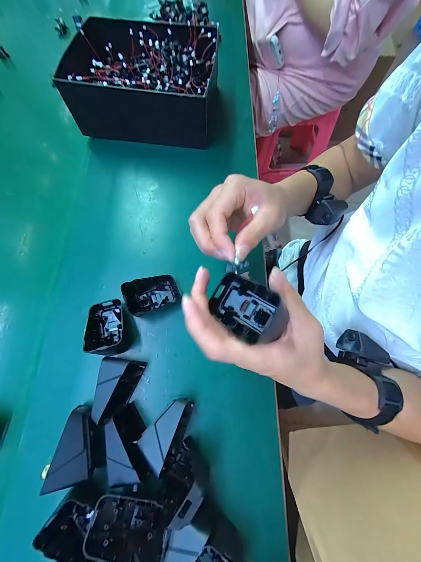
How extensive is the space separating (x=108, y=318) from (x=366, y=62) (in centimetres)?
103.3

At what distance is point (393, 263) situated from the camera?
0.747 feet

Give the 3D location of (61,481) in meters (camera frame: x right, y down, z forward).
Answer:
(-0.141, 0.190, 0.203)

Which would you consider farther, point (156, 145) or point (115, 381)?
point (156, 145)

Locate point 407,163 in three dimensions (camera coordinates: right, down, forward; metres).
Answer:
(0.192, -0.114, 0.209)

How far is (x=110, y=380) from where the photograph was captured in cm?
23.1

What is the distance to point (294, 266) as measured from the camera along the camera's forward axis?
0.413 metres

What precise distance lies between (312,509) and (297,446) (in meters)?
0.065

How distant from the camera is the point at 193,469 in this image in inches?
9.32

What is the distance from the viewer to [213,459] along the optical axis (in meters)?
0.250

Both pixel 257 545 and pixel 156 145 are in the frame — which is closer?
pixel 257 545

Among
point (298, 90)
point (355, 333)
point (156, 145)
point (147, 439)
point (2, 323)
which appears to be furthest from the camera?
point (298, 90)

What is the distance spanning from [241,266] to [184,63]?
0.390 metres

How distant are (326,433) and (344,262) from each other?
245mm

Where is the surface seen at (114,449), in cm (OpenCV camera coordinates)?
(-9.6, 16.9, 21.4)

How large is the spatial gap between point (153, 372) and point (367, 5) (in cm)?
82.0

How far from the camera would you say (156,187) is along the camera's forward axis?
1.193ft

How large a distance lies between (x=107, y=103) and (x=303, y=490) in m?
0.591

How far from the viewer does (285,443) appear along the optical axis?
0.300 meters

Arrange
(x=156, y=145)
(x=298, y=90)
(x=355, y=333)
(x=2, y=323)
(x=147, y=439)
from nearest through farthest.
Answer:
(x=147, y=439) → (x=355, y=333) → (x=2, y=323) → (x=156, y=145) → (x=298, y=90)

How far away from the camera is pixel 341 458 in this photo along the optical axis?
27.3cm

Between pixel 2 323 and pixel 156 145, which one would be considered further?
pixel 156 145

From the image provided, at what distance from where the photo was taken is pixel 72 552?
0.197 m
